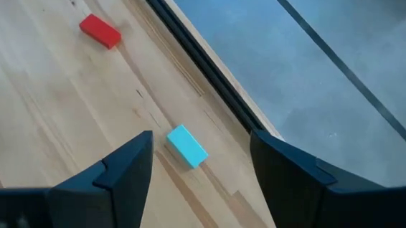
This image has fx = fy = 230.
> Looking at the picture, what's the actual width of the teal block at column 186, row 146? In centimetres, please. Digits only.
3.1
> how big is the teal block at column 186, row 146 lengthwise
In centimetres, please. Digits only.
6.2
